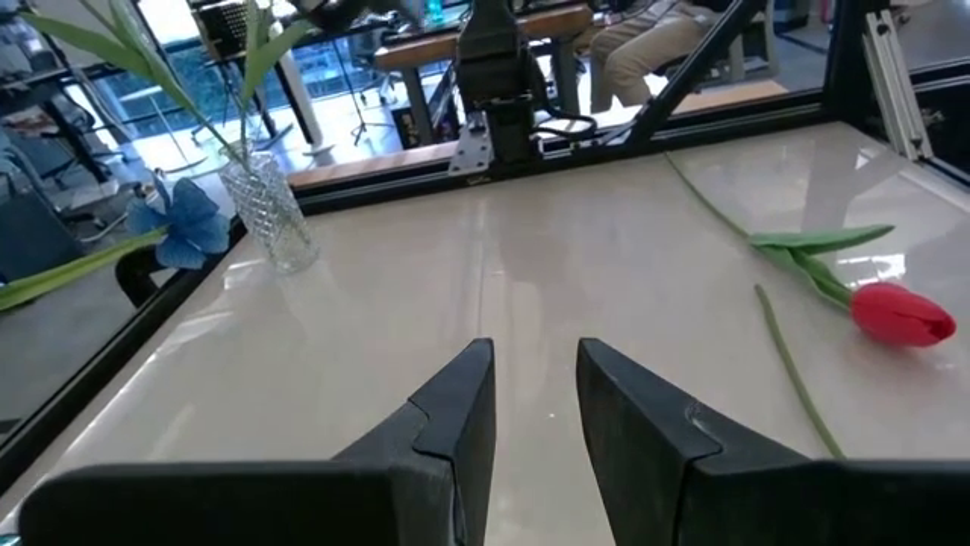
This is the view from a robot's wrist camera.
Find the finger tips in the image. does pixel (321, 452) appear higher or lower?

lower

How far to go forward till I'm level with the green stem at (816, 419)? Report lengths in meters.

0.116

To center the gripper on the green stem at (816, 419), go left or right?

right

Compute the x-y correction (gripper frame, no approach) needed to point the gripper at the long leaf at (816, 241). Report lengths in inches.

8.1 right and 1.3 down

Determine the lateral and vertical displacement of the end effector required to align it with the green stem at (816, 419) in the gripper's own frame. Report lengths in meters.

0.158 right and 0.099 down

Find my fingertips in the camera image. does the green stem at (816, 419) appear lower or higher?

lower

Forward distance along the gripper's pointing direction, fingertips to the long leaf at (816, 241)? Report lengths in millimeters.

217

